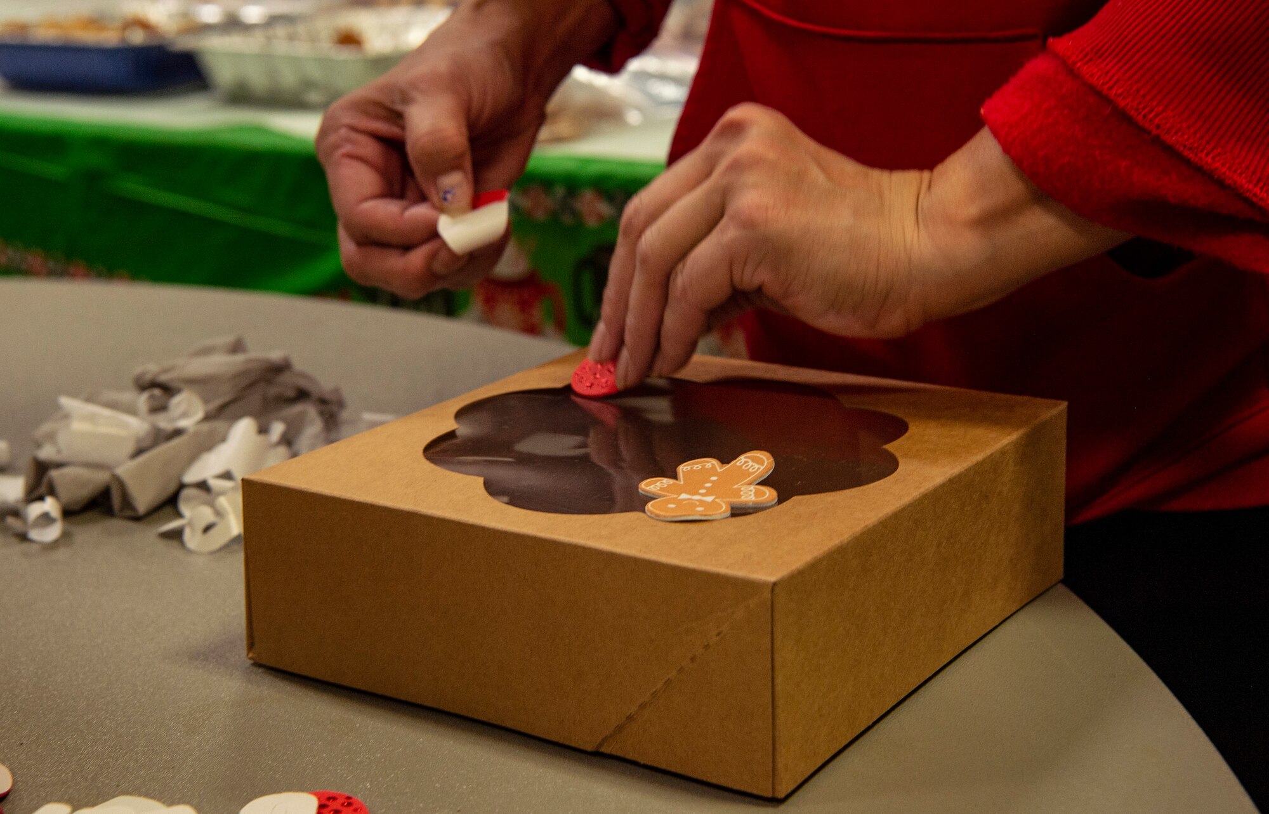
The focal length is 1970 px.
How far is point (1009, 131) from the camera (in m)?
0.658
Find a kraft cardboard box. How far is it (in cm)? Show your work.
Position in the image: (637, 596)
Edge pixels: (250, 584), (1056, 539)
Size in the image = sqrt((1056 - 250)^2 + (584 - 539)^2) = 807 px
Physical size: about 25.2 cm
Depth = focal length * physical size / size in the image = 1970 * 25.2 / 807 = 61.5 cm
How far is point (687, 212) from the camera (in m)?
0.703
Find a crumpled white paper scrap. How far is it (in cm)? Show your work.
Position in the image: (95, 435)
Edge pixels: (35, 453), (152, 433)
Size in the image = sqrt((152 - 35)^2 + (453 - 433)^2) = 119 px
Physical size: about 4.8 cm
Depth = focal length * physical size / size in the image = 1970 * 4.8 / 119 = 79.5 cm
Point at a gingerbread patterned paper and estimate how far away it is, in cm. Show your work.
Position in the image: (712, 488)
Edge pixels: (646, 506), (774, 468)
Size in the image = sqrt((774 - 646)^2 + (506 - 468)^2) = 134 px
Physical size: about 4.2 cm
Depth = focal length * physical size / size in the image = 1970 * 4.2 / 134 = 61.7 cm
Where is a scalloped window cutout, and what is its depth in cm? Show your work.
Position in the image: (660, 440)
Edge pixels: (424, 452), (903, 433)
Size in the image = sqrt((903 - 424)^2 + (452 - 433)^2) = 479 px
Physical size: about 16.5 cm
Depth = focal length * physical size / size in the image = 1970 * 16.5 / 479 = 67.9 cm
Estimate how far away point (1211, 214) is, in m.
0.647
